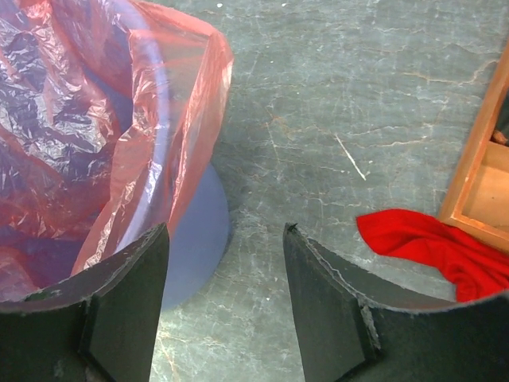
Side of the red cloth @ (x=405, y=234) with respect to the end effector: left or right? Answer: right
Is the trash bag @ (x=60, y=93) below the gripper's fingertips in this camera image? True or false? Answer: false
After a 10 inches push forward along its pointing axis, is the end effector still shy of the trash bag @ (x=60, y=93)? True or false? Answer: false
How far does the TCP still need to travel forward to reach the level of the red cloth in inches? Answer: 4.4 inches
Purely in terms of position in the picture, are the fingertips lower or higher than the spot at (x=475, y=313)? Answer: higher
